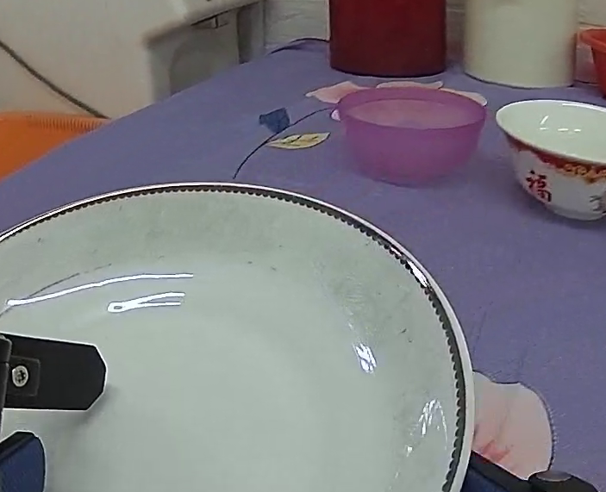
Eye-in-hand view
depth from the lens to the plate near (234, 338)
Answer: 7 in.
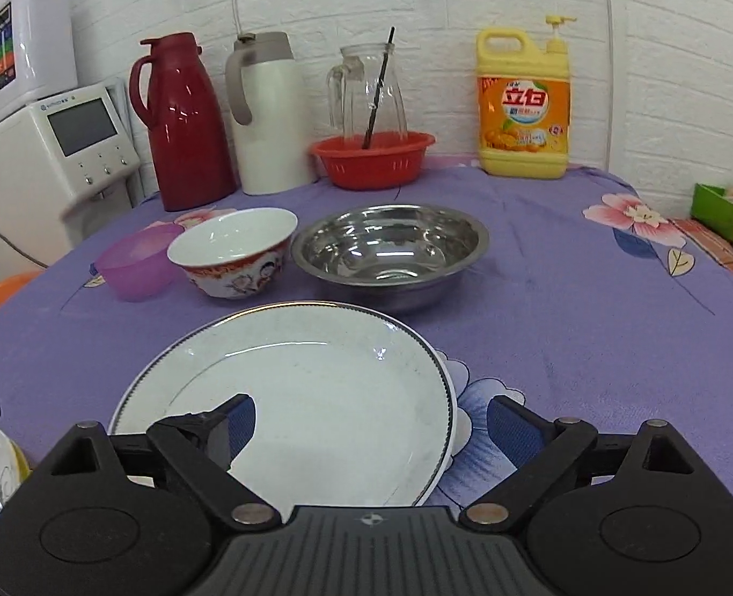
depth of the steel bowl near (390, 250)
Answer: 13 in.
